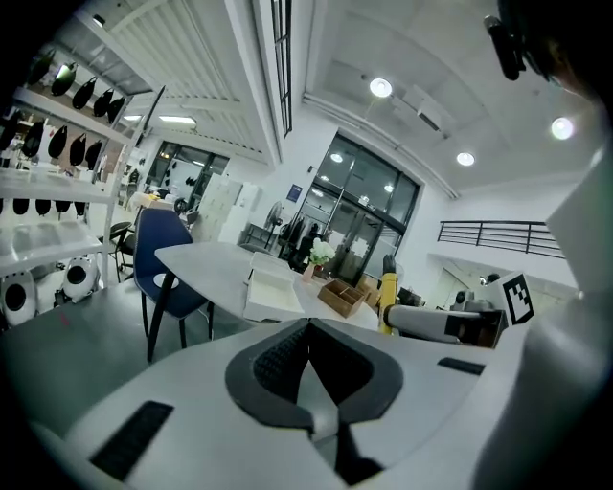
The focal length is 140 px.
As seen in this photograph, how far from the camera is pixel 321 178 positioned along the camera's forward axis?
403.9 centimetres

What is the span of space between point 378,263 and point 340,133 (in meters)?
4.47

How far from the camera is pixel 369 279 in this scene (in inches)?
159.58

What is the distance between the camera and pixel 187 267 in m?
0.46

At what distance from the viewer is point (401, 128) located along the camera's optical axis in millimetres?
3140

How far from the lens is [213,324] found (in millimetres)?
1042

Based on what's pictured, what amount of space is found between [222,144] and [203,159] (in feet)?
2.93

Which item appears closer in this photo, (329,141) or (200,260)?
(200,260)

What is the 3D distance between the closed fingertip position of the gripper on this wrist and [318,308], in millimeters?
573

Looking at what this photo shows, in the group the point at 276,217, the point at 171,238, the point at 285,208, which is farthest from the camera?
the point at 285,208

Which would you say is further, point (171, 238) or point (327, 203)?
point (327, 203)

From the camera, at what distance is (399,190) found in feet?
14.11

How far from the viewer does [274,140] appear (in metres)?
2.61

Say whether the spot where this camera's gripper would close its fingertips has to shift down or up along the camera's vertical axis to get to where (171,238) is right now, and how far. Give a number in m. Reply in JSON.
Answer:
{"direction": "up", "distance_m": 0.107}

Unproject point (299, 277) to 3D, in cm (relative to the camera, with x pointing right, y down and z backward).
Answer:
(-4.2, 20.4, -98.0)

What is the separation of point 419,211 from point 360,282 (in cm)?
305.2

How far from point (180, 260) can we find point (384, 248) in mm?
5029

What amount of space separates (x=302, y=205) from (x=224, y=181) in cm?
215.4

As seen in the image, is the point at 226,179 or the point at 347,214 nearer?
the point at 226,179

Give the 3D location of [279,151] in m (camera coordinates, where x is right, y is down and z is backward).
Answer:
(-0.644, -2.352, -3.148)

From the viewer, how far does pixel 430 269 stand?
13.478 ft

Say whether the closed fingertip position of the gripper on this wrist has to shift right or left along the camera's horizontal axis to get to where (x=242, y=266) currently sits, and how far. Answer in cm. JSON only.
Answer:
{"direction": "left", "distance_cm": 34.2}

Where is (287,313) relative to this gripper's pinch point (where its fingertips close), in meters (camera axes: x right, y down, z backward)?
(-0.060, 0.142, -0.294)

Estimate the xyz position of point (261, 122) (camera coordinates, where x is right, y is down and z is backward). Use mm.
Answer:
(-689, -1977, -1829)

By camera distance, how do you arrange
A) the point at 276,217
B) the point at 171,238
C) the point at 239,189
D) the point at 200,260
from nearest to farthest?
1. the point at 200,260
2. the point at 171,238
3. the point at 276,217
4. the point at 239,189

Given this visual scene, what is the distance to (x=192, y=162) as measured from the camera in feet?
11.95

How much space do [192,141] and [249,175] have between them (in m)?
2.51
